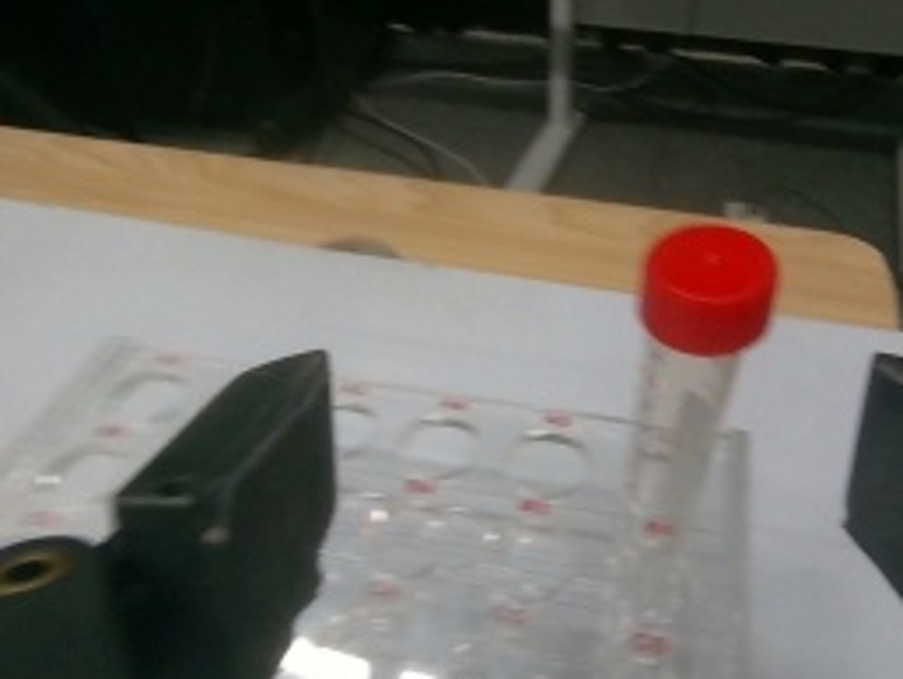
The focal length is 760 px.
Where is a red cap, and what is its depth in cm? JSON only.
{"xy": [712, 264], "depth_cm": 11.6}
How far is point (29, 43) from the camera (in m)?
1.376
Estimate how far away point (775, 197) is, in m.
1.506
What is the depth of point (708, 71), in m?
1.912
